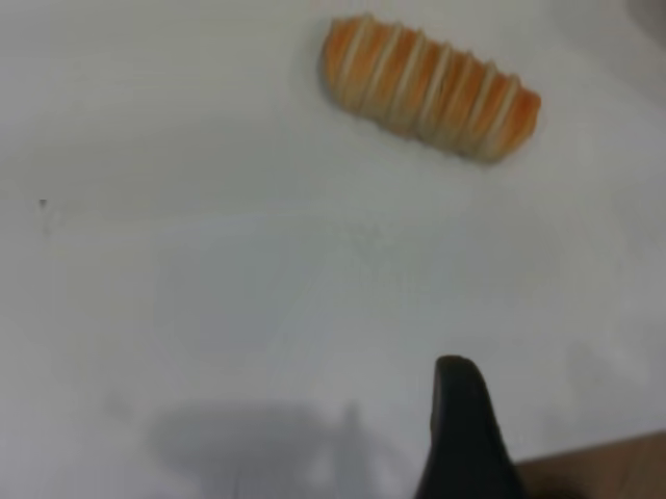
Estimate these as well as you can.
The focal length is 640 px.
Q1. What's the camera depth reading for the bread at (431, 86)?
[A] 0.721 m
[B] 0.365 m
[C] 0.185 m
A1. [B] 0.365 m

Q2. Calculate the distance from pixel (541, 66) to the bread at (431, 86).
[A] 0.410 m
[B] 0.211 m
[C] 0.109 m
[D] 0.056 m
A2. [C] 0.109 m

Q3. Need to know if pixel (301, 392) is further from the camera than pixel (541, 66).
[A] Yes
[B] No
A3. [B] No

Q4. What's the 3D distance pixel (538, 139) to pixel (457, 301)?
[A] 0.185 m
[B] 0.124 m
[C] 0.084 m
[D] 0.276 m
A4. [B] 0.124 m

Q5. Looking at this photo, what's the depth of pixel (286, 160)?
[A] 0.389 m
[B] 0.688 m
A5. [A] 0.389 m

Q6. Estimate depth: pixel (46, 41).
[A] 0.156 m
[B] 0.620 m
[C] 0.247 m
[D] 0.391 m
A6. [D] 0.391 m

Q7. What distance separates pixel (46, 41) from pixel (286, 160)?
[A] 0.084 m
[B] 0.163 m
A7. [B] 0.163 m

